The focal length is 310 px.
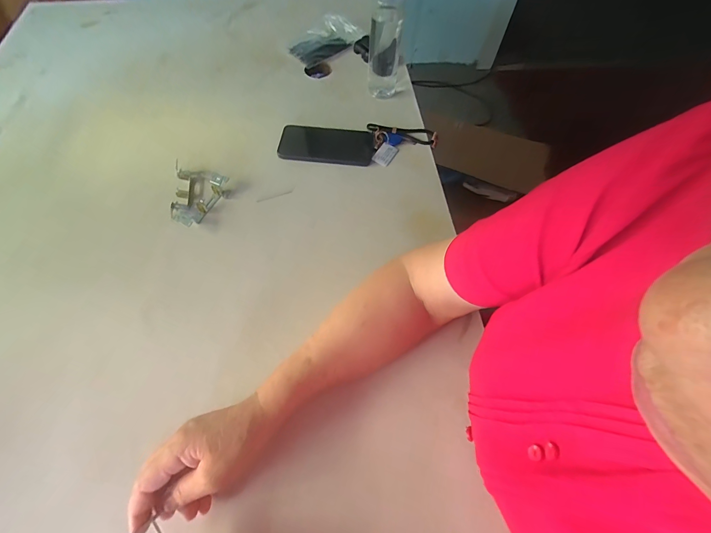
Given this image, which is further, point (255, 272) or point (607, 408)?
point (255, 272)

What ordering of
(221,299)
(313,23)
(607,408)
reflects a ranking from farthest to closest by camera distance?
(313,23), (221,299), (607,408)

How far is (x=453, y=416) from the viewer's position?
14.49 inches

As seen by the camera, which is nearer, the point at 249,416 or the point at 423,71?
the point at 249,416

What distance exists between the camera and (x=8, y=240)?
1.557 ft

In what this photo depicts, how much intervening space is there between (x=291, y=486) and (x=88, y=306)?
353mm

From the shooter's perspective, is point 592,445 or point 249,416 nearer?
point 592,445

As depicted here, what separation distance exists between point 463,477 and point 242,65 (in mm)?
804

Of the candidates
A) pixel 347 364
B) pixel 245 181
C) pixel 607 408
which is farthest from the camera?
pixel 245 181

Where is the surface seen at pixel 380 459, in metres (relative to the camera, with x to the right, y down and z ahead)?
(0.027, 0.215, 0.351)

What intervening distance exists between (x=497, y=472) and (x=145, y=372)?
1.355ft

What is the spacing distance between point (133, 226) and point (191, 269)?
5.36 inches

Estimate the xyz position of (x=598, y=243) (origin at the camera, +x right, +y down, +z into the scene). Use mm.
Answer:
(161, -15, 208)

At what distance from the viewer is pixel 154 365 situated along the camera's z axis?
0.405 m

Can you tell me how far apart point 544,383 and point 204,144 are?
0.613 m

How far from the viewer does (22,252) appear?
467 millimetres

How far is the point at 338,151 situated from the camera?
1.839ft

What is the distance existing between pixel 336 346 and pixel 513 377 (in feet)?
0.572

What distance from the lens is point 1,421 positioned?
0.377 meters

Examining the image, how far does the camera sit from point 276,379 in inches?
13.08

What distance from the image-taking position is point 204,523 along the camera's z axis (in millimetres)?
323

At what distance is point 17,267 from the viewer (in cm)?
45.4

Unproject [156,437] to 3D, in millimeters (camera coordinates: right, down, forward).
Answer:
(-238, 204, 374)
